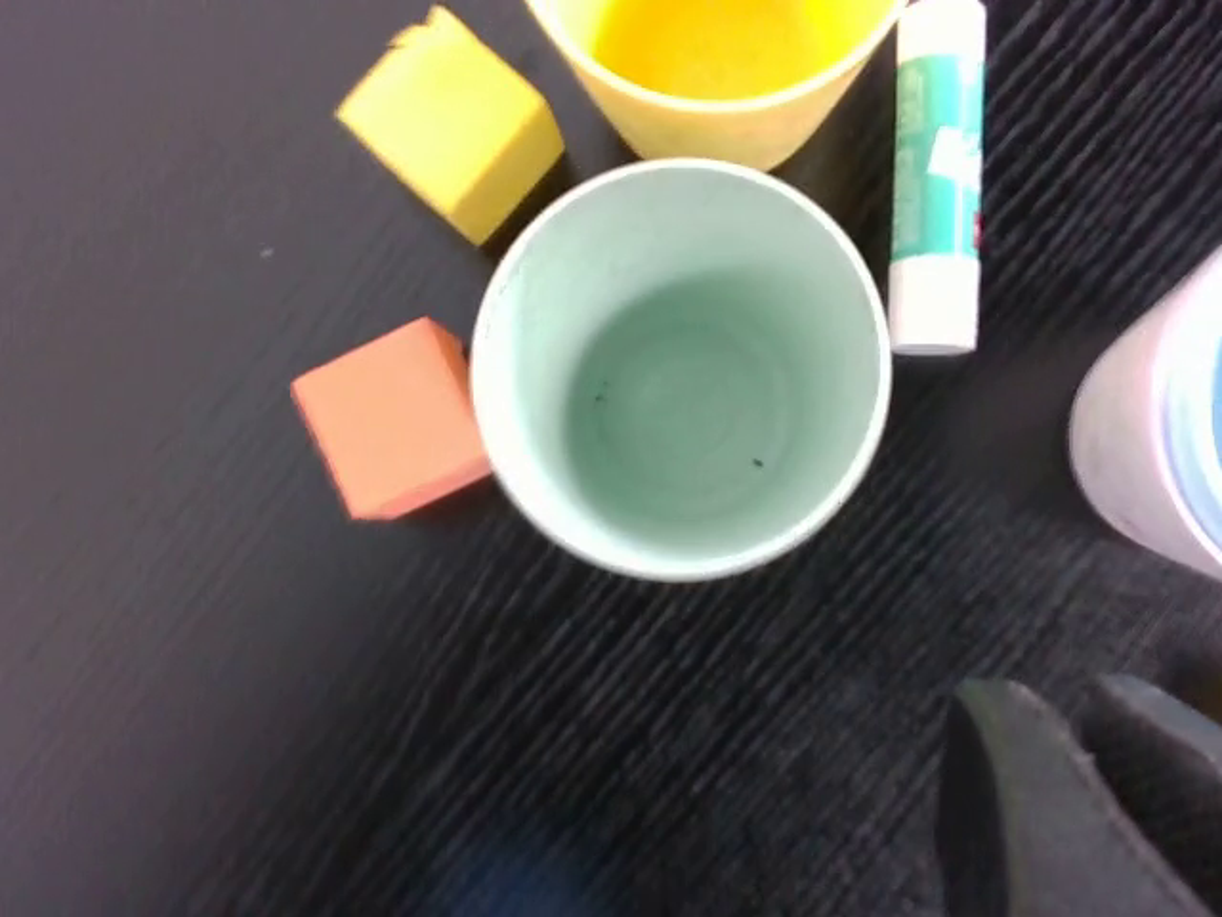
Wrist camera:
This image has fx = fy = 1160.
Reading this photo left to right like a line of text, which comes first, the green cup at (x=682, y=392) or the orange block at (x=392, y=419)?
A: the green cup B: the orange block
B
If the orange block at (x=392, y=419) were nudged slightly to the right from the camera's view, would the orange block at (x=392, y=419) and the green cup at (x=682, y=392) end up closer together or further apart?
A: further apart B: closer together
B
Someone named the side of the yellow cup at (x=716, y=65) that the yellow block at (x=453, y=119) is on and got it wrong. Which side did they name, left or right?
A: right B: left
A
To carry something from the yellow cup at (x=716, y=65) over to the yellow block at (x=453, y=119), which direction in the camera image does the arm travel, left or right?
A: right B: left
B
